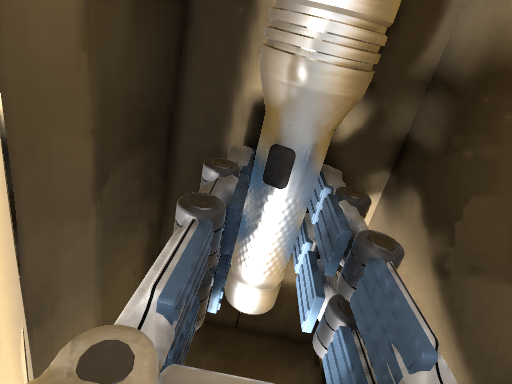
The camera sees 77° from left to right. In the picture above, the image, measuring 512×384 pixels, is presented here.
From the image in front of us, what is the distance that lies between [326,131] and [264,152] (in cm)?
2.6

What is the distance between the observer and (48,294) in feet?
0.25

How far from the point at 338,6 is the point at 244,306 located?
0.461 feet

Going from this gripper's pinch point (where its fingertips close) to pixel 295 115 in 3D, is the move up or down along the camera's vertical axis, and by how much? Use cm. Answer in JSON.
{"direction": "up", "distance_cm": 4.0}

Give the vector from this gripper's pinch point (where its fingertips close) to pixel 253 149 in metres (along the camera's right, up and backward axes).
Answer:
(-0.010, 0.032, -0.007)

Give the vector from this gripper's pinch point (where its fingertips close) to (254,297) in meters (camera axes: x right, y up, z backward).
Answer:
(-0.009, -0.043, -0.016)

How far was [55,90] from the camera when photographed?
59 mm

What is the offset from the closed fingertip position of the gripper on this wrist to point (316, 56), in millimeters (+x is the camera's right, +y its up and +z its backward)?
(11, 56, 44)

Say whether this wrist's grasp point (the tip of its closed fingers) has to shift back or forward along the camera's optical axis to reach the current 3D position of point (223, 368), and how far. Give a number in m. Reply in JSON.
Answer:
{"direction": "forward", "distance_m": 0.043}

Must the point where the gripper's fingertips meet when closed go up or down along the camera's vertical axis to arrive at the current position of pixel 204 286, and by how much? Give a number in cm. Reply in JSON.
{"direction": "down", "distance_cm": 1.9}

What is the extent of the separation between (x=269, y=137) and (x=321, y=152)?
0.02 meters

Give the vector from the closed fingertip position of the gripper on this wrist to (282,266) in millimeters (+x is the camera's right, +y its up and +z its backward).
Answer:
(5, -26, -12)

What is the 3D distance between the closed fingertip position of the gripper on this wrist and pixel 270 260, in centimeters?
2.2

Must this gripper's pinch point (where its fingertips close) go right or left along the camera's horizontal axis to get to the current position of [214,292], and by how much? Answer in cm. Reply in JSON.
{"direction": "left", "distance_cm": 2.4}

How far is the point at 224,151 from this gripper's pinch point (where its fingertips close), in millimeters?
46

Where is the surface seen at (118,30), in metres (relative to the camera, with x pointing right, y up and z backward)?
(-0.036, 0.043, -0.084)

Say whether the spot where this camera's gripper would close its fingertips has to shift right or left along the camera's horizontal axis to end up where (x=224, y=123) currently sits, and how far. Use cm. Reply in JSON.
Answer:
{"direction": "left", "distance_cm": 2.5}

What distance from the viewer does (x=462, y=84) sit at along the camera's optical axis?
0.401 ft

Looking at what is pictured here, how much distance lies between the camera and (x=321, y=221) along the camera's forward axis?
124 millimetres

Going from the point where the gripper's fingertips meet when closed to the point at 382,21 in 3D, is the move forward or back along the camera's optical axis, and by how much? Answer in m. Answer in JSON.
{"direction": "back", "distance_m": 0.046}
